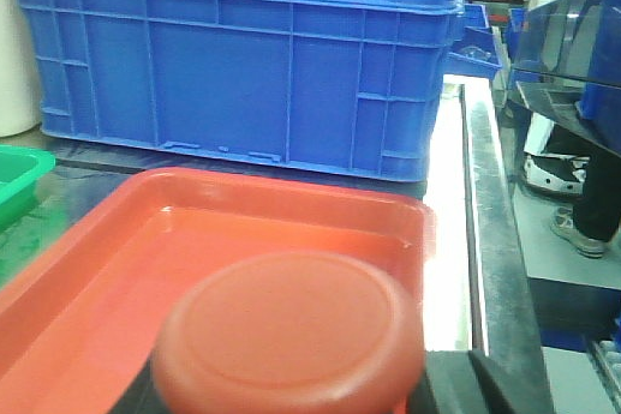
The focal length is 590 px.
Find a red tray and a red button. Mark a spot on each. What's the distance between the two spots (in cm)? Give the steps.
Red tray: at (40, 363), depth ≈ 34.8 cm
Red button: at (291, 349), depth ≈ 8.4 cm
Gap across the image ≈ 16.8 cm
Depth gap = 34.8 - 8.4 = 26.4 cm
Total distance = √(gap across the image² + depth gap²) = √(16.8² + 26.4²) = 31.3 cm
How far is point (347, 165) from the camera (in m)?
0.577
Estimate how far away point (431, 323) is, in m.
0.358
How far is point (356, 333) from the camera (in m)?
0.087
